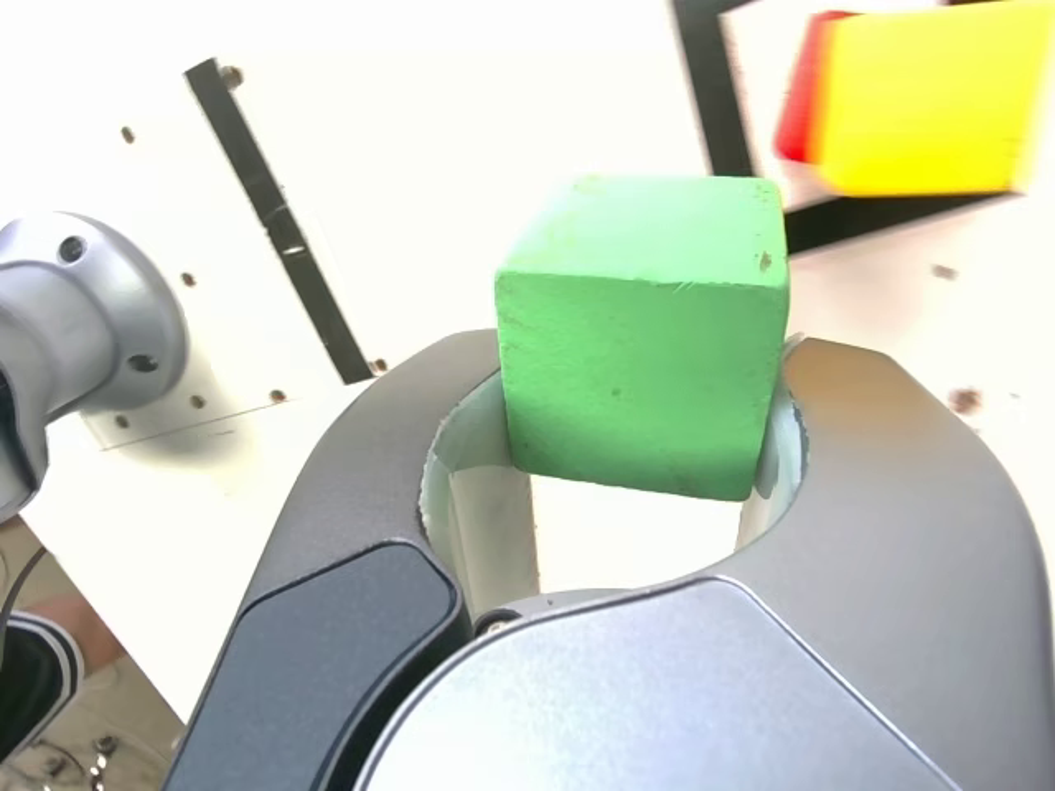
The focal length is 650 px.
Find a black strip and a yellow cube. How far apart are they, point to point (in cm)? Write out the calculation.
Black strip: at (221, 111), depth ≈ 26.9 cm
Yellow cube: at (928, 91), depth ≈ 14.9 cm
Gap across the image ≈ 22.8 cm
Depth gap = 26.9 - 14.9 = 12.0 cm
Straight-line distance = sqrt(gap across the image^2 + depth gap^2) = sqrt(22.8^2 + 12.0^2) = 25.8 cm
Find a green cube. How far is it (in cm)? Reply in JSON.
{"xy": [623, 284], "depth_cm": 8.5}
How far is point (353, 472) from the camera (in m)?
0.086
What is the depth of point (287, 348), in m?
0.318
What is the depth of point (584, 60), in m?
0.231
